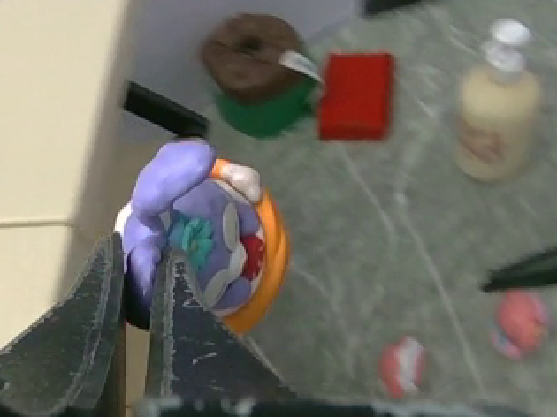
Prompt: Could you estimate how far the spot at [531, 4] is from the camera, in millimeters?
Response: About 969 mm

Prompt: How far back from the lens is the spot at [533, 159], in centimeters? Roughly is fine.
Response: About 82 cm

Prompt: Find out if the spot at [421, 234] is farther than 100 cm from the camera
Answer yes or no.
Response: No

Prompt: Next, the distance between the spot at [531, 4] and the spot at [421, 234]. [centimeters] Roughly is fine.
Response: About 40 cm

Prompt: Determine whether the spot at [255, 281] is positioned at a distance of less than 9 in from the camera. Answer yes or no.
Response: Yes

